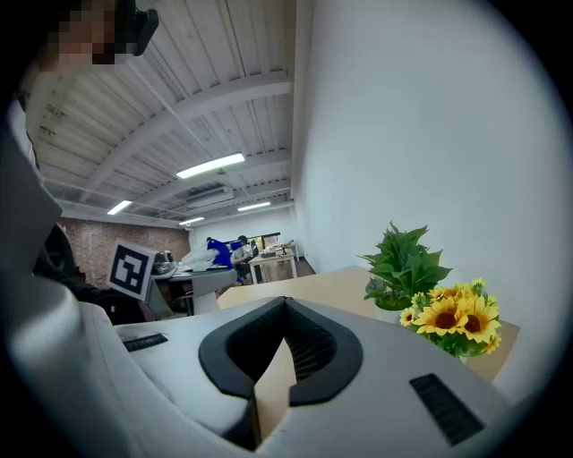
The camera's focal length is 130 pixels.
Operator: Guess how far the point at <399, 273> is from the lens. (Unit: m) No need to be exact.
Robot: ~0.21 meters
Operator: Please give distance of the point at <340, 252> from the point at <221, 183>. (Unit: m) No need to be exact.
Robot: ~3.88 meters
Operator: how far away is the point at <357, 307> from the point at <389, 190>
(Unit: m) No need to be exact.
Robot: ~0.55 meters
